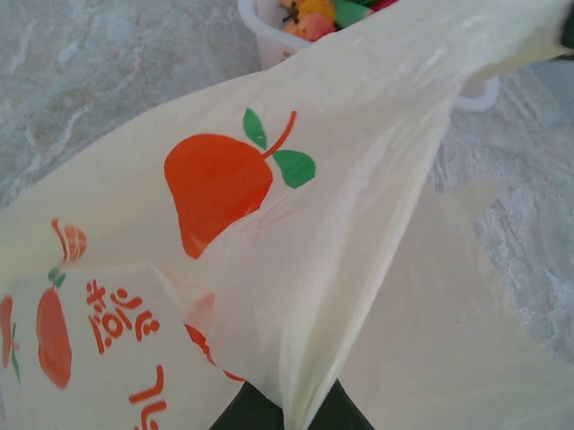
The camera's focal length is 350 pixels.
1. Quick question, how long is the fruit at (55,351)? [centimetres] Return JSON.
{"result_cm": 6.3}
